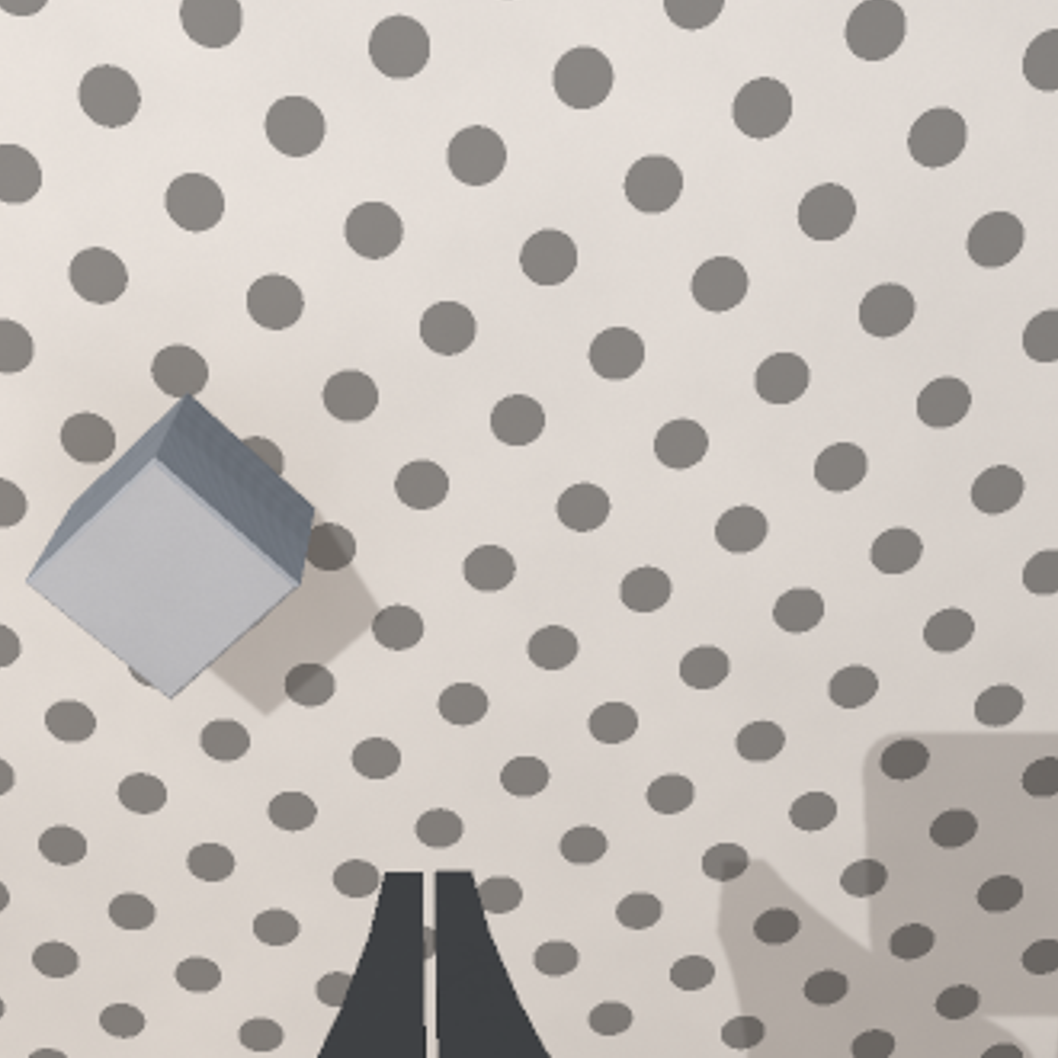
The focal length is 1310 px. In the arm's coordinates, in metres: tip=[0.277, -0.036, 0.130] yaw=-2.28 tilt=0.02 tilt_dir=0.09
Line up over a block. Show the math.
Block: at (177, 549)
Spot straight below the gripper: (428, 404)
Error right in the image ≈ -0.043 m
Error up in the image ≈ -0.013 m
Image right, in the arm's axes = (cos(yaw), sin(yaw)) = (cos(-2.28), sin(-2.28)) = (-0.651, -0.759)
Image up, in the arm's axes = (-sin(yaw), cos(yaw)) = (0.759, -0.651)
Move = error right · image right + error up · image up = -0.043 · (-0.651, -0.759) + (-0.013) · (0.759, -0.651) = (0.018, 0.041) m
Target = tip + move = (0.277, -0.036) + (0.018, 0.041) = (0.295, 0.005) m
Distance to move = √(0.018² + 0.041²) = 0.045 m
Lined up already (within 0.02 m)? 0.045 ≥ 0.02, so no
